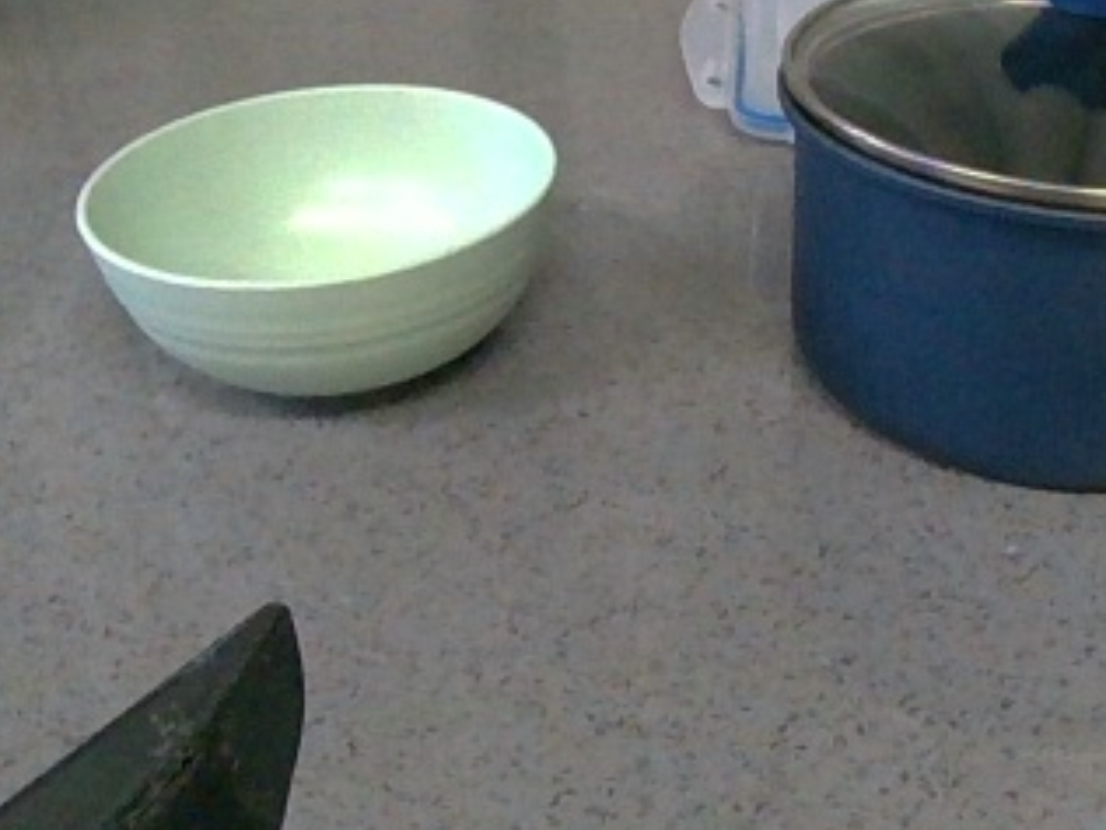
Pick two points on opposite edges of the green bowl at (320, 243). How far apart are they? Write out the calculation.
True size ≈ 12.2 cm
Opposite edges: (85, 239), (540, 239)
Apparent size = 540 - 85 = 455 px
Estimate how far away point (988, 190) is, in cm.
32.0
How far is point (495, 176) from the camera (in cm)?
43.9
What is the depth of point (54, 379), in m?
0.409
